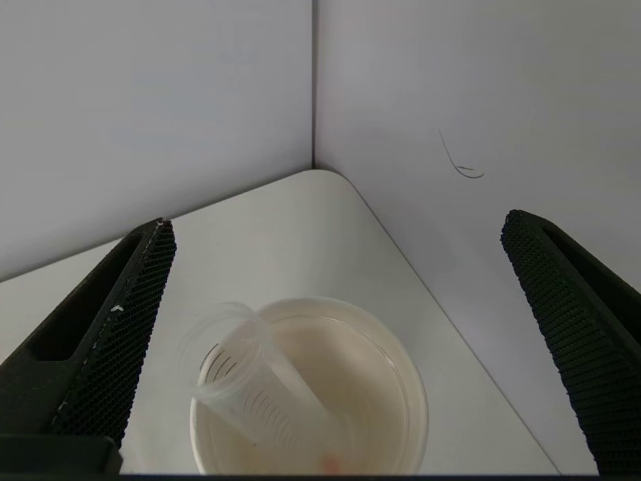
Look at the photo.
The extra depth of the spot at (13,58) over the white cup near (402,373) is 4.2 centimeters.
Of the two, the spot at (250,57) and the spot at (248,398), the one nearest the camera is the spot at (248,398).
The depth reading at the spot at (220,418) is 14.6 centimeters.
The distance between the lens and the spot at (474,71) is 16.2 centimeters.
